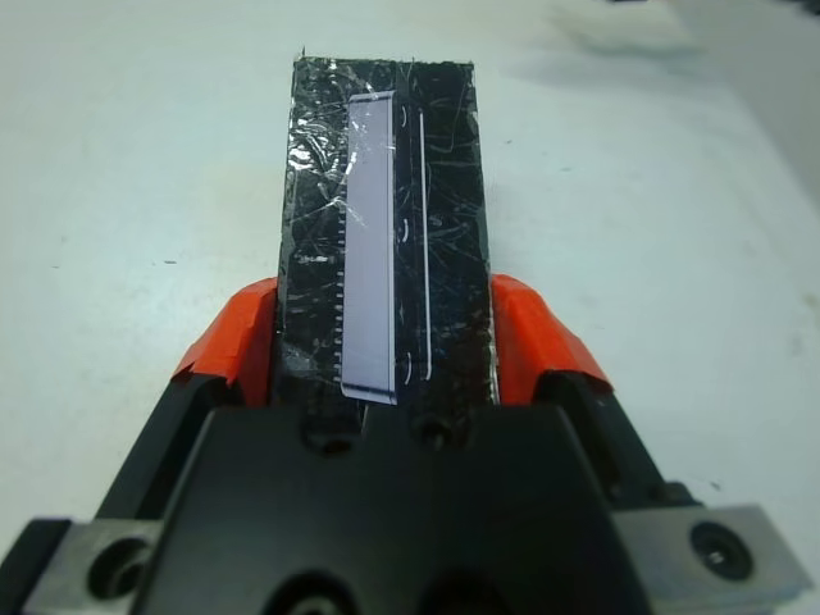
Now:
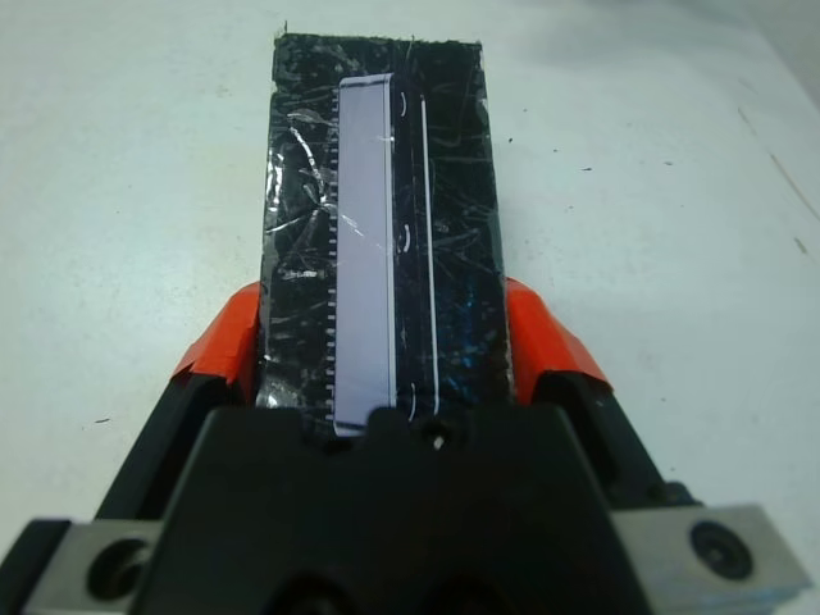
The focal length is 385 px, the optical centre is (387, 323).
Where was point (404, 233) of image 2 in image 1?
moved
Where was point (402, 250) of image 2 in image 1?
moved
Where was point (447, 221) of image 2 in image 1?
moved
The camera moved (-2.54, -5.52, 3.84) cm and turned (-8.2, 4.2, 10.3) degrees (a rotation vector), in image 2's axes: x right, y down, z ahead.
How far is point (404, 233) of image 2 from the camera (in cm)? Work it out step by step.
Same point in image 1: it moved, so can't triangulate
Depth by eye ~ 10.0 cm
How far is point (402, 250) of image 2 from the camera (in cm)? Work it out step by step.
Same point in image 1: it moved, so can't triangulate
Depth by eye ~ 9.9 cm
